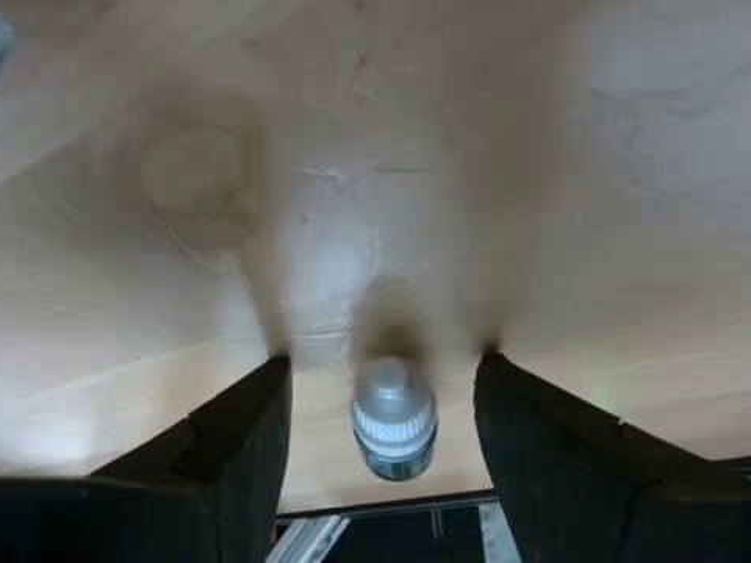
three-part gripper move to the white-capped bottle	right by 0.5 cm, down by 0.5 cm, back by 1.1 cm
